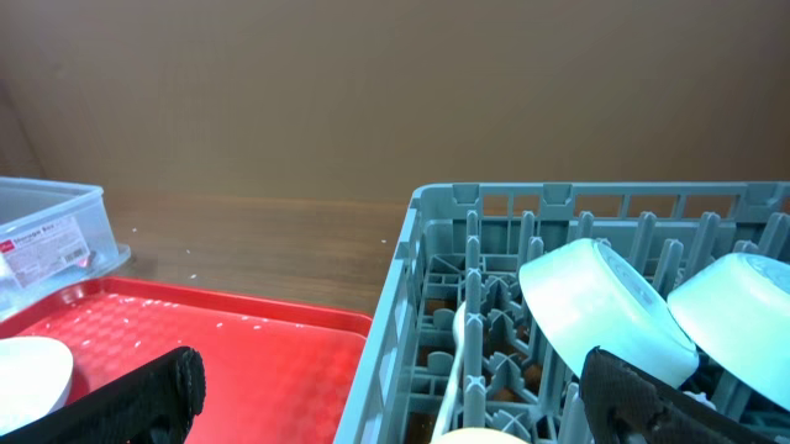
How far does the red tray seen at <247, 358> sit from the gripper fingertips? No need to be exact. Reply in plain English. The gap is 0.31 metres.
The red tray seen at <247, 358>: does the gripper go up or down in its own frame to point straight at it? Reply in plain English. It's down.
